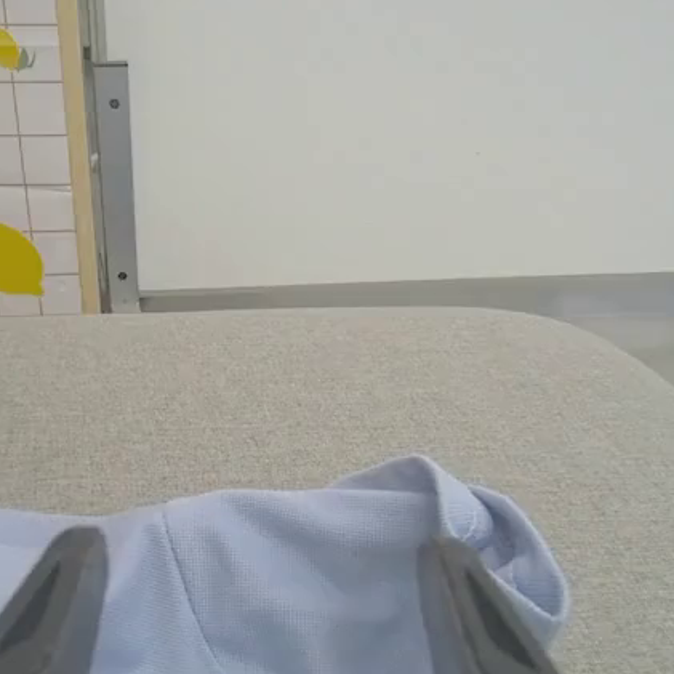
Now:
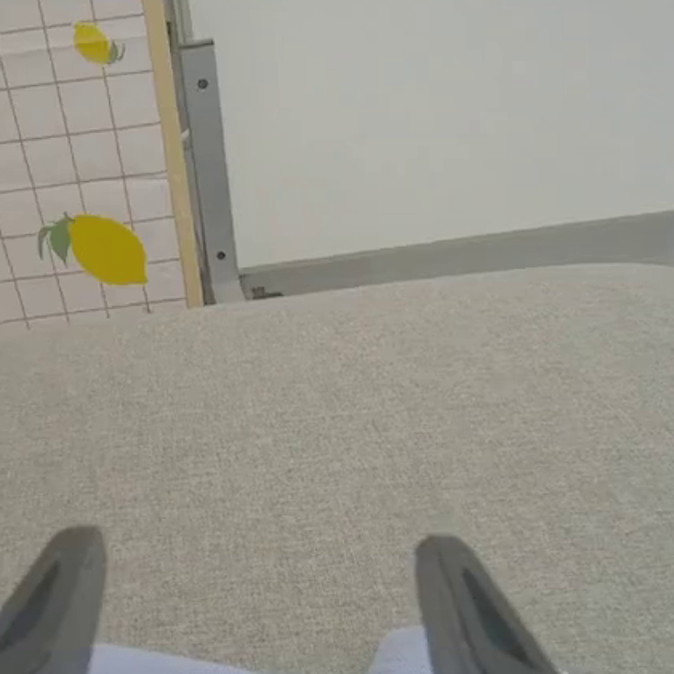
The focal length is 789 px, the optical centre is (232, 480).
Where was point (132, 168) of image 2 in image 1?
[34, 177]
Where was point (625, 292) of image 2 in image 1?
[502, 333]
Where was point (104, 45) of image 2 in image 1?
[14, 51]
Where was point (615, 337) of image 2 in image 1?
[490, 373]
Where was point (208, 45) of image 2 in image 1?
[122, 66]
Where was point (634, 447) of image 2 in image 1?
[502, 476]
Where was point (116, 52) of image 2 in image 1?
[26, 58]
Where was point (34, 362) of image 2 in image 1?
out of view
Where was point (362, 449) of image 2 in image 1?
[239, 461]
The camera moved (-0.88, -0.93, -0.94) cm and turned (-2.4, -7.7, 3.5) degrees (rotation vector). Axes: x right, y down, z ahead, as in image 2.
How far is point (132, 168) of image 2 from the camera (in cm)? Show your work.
Same point in image 1: (34, 177)
Lens distortion: small
Without the rotation = (34, 177) rotated by (2.4, 7.7, -3.5) degrees = (123, 156)
Shift in y = 156 - 168 = -12 px
Pixels from centre = 156 - 480 = -324 px
Depth = (focal length * move down - pixels from centre * move ahead) / shift = (789 * (-0.93) - (-324) * (-0.94)) / (-12) = (-733.77 - 304.56) / (-12) = -1038.33 / (-12) = 86.5 cm
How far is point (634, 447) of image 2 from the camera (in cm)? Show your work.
Same point in image 1: (502, 476)
Lens distortion: small
Without the rotation = (502, 476) rotated by (2.4, 7.7, -3.5) degrees = (626, 421)
Shift in y = 421 - 447 = -26 px
Pixels from centre = 421 - 480 = -59 px
Depth = (focal length * move down - pixels from centre * move ahead) / shift = (789 * (-0.93) - (-59) * (-0.94)) / (-26) = (-733.77 - 55.46) / (-26) = -789.23 / (-26) = 30.4 cm
